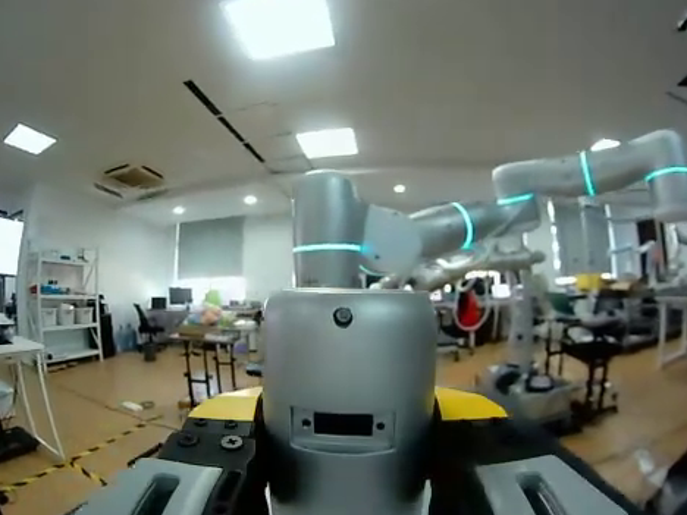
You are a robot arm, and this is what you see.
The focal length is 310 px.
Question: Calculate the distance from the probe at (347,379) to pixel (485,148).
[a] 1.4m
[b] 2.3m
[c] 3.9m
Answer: [c] 3.9m

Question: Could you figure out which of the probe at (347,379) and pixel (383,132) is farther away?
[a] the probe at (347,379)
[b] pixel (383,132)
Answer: [b] pixel (383,132)

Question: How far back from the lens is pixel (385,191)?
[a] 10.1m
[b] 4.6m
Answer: [b] 4.6m

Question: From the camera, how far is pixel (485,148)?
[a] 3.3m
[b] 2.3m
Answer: [a] 3.3m

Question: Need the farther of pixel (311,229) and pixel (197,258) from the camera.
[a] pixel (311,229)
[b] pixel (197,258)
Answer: [b] pixel (197,258)

